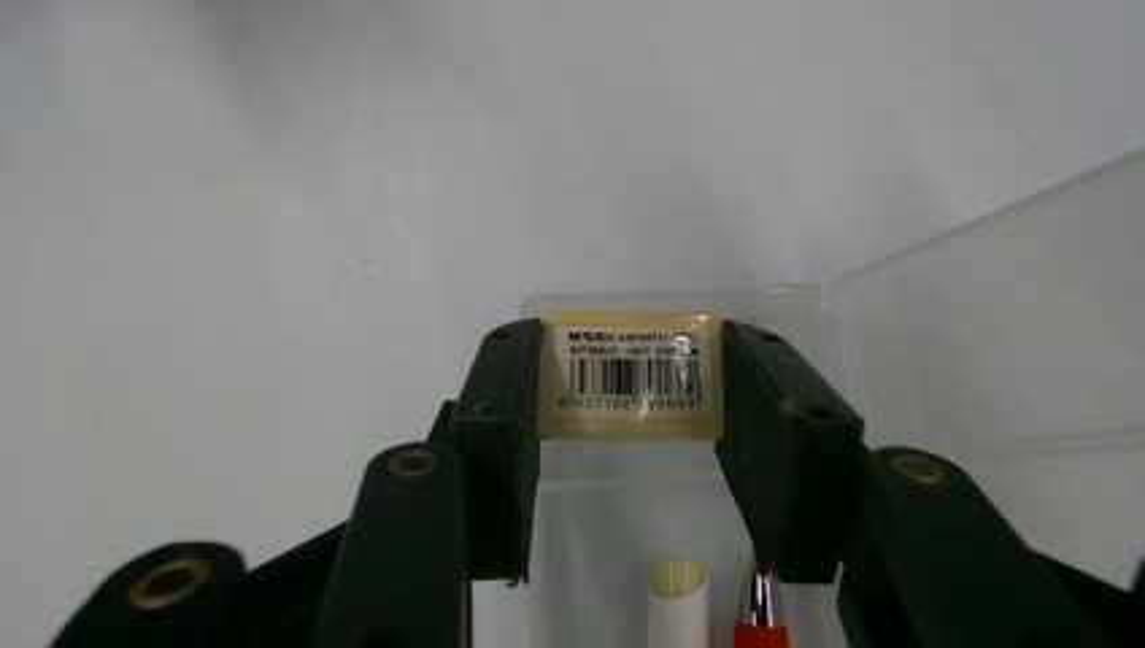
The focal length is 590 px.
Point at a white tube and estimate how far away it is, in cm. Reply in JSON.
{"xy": [681, 592], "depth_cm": 12.6}
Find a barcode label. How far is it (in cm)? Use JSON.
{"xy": [630, 395], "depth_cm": 8.6}
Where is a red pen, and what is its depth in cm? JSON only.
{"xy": [765, 616], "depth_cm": 12.8}
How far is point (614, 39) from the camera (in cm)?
18.3
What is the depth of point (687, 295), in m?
0.16
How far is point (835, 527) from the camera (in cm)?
7.0
